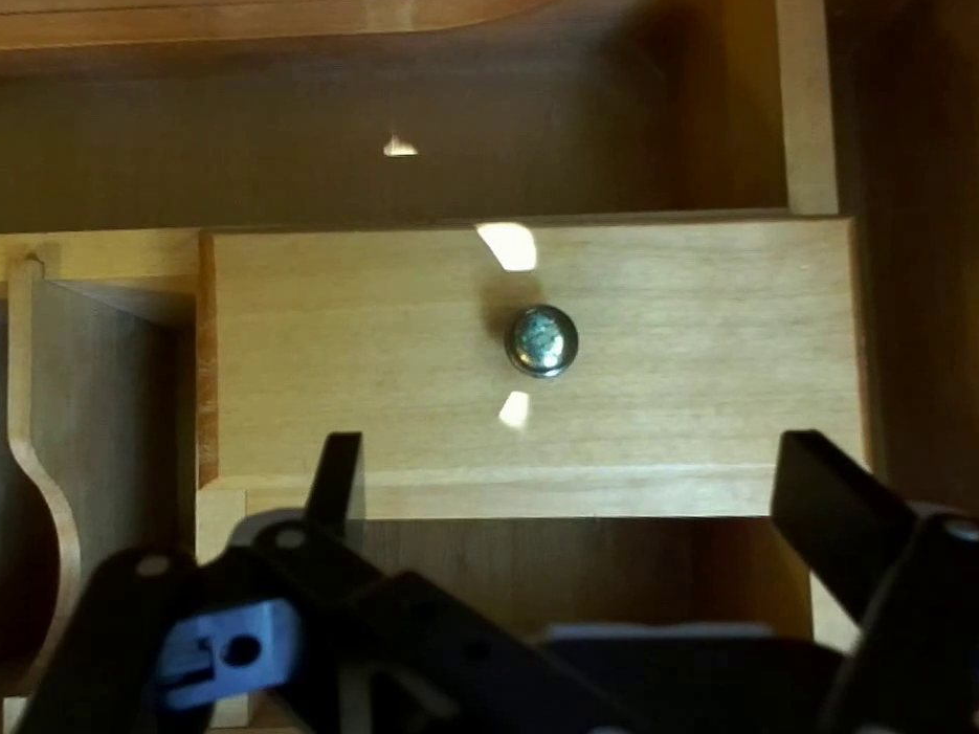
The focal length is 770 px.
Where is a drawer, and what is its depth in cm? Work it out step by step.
Position in the image: (373, 369)
Opposite edges: (198, 424), (864, 431)
Size in pixels = √((864 − 198)² + (431 − 424)²) = 666 px
Physical size ≈ 22.0 cm
Depth = focal length × physical size ÷ size in pixels = 770 × 22.0 ÷ 666 = 25.4 cm
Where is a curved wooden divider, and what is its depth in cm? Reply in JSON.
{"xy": [21, 399], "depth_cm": 26.9}
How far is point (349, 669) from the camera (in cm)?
9.5
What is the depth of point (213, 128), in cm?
43.5
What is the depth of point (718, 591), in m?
0.373
